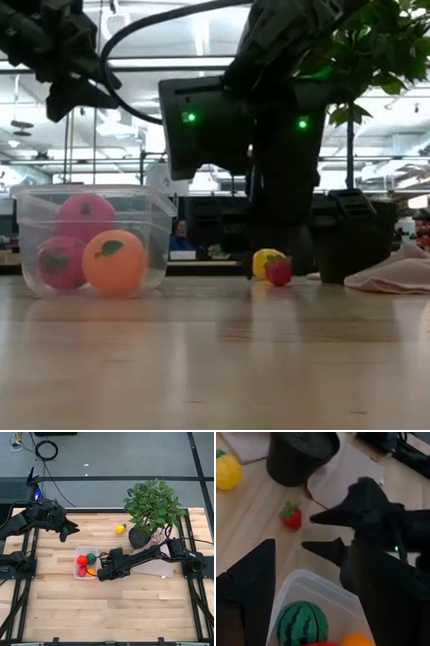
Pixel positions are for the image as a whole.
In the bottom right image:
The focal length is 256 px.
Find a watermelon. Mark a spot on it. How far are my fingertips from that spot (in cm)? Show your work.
Where the fingertips would meet: at (314, 554), depth: about 11.0 cm
Watermelon: at (301, 624), depth: about 27.5 cm
Ahead = object depth - fingertip depth = 27.5 - 11.0 = 16.5 cm
Right of the fingertips: about 0.1 cm
Down from the fingertips: about 10.4 cm
Straight-line distance = sqrt(ahead^2 + right^2 + down^2) = sqrt(16.5^2 + 0.1^2 + 10.4^2) = 19.5 cm
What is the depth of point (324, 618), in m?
0.293
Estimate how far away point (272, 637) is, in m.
0.300
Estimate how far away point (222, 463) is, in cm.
38.6
